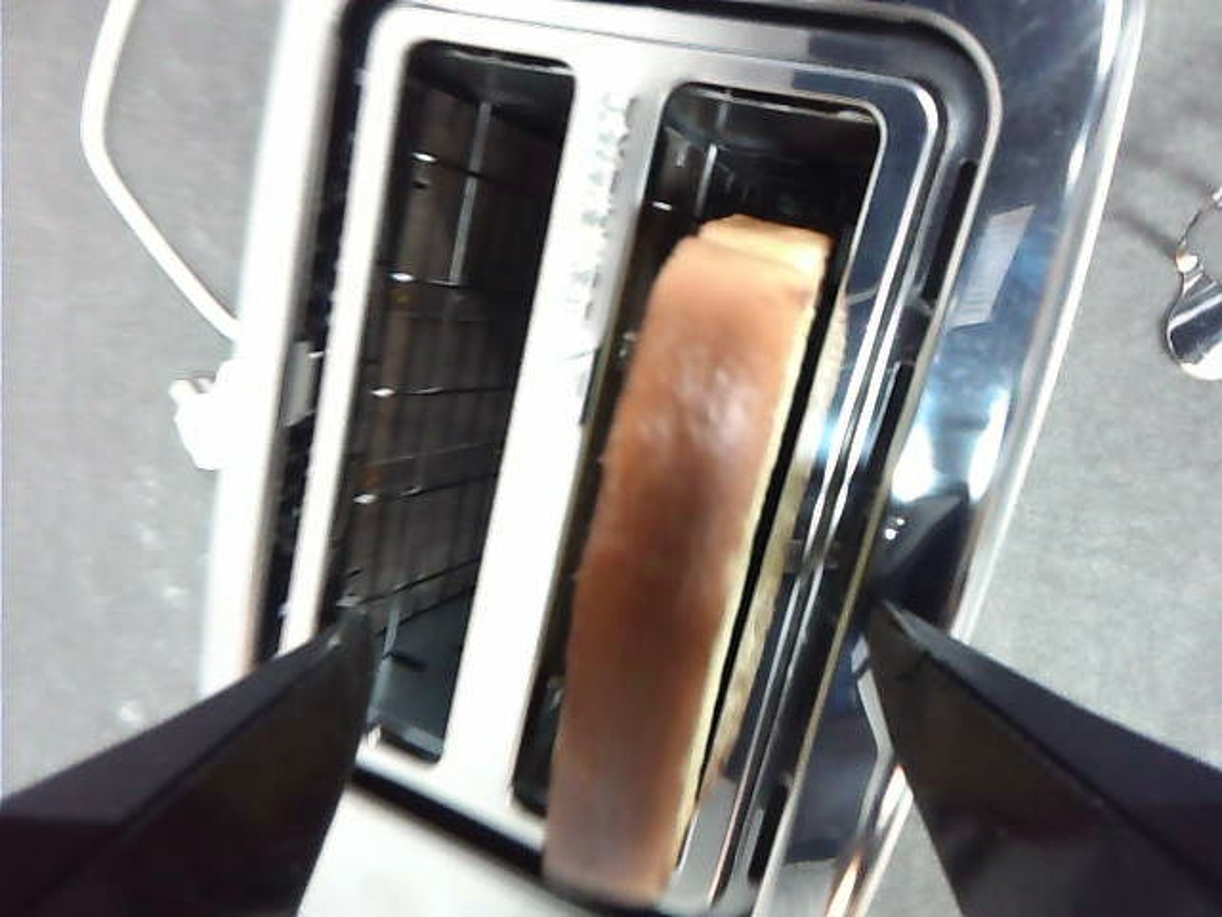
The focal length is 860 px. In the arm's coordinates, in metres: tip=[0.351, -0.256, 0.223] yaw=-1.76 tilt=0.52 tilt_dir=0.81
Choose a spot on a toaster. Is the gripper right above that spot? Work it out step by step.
Toaster: at (482, 180)
Where the gripper would land: (625, 635)
Error right in the picture ~ -0.060 m
Error up in the picture ~ 0.085 m
Picture right, in the arm's axes = (cos(yaw), sin(yaw)) = (cos(-1.76), sin(-1.76)) = (-0.188, -0.982)
Picture up, in the arm's axes = (-sin(yaw), cos(yaw)) = (0.982, -0.188)
Move = error right * picture right + error up * picture up = -0.060 * (-0.188, -0.982) + 0.085 * (0.982, -0.188) = (0.095, 0.043) m
New position = tip + move = (0.351, -0.256) + (0.095, 0.043) = (0.446, -0.213) m
Distance to move = sqrt(0.095**2 + 0.043**2) = 0.104 m
Lined up (within 0.02 m)? 0.104 >= 0.02, so no
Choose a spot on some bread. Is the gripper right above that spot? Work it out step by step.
Bread: at (694, 440)
Where the gripper would land: (625, 635)
Error right in the picture ~ 0.019 m
Error up in the picture ~ 0.031 m
Picture right, in the arm's axes = (cos(yaw), sin(yaw)) = (cos(-1.76), sin(-1.76)) = (-0.188, -0.982)
Picture up, in the arm's axes = (-sin(yaw), cos(yaw)) = (0.982, -0.188)
Move = error right * picture right + error up * picture up = 0.019 * (-0.188, -0.982) + 0.031 * (0.982, -0.188) = (0.027, -0.024) m
New position = tip + move = (0.351, -0.256) + (0.027, -0.024) = (0.378, -0.280) m
Distance to move = sqrt(0.027**2 + (-0.024)**2) = 0.036 m
Lined up (within 0.02 m)? 0.036 >= 0.02, so no
